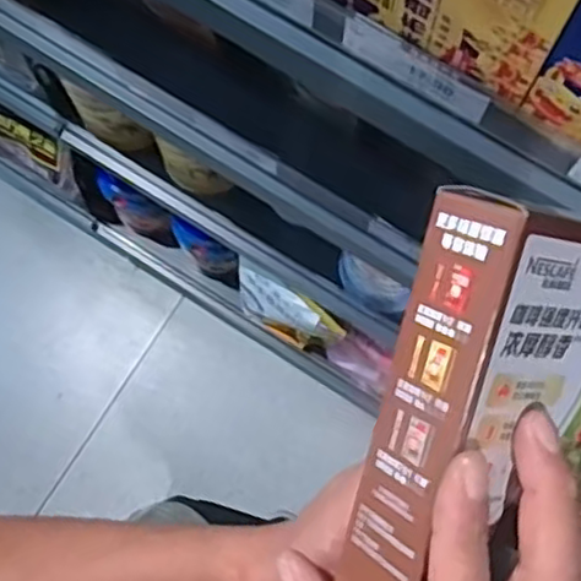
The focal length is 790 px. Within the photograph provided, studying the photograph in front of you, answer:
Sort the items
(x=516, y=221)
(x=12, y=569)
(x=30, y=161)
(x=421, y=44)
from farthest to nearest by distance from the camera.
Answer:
(x=30, y=161)
(x=421, y=44)
(x=12, y=569)
(x=516, y=221)

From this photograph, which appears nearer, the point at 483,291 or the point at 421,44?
the point at 483,291

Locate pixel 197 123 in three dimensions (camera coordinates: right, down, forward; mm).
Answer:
(-96, -175, 840)

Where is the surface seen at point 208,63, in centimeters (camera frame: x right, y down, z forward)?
(-8.1, -22.8, 80.6)

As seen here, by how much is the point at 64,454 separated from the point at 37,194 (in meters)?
0.495

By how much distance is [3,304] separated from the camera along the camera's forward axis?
61.64 inches

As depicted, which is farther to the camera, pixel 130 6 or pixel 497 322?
pixel 130 6

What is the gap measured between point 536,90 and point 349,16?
122mm

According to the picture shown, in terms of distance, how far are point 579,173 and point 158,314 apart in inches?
44.02

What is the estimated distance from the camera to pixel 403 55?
482mm

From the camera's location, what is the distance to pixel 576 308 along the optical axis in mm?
260

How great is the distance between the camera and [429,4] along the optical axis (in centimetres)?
44.4

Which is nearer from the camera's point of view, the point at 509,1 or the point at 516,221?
the point at 516,221

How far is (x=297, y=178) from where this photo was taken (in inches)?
32.63

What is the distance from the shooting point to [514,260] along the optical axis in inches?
9.24

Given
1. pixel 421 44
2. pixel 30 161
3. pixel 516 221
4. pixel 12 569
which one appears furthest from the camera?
pixel 30 161

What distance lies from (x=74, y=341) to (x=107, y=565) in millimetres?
1211

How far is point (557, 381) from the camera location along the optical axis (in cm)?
26.6

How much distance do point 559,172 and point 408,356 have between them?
28.3cm

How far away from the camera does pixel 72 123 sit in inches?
44.55

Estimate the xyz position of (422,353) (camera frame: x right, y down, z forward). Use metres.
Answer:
(0.043, 0.021, 0.257)

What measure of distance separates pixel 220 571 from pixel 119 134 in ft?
2.721

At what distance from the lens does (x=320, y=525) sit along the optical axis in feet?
1.034
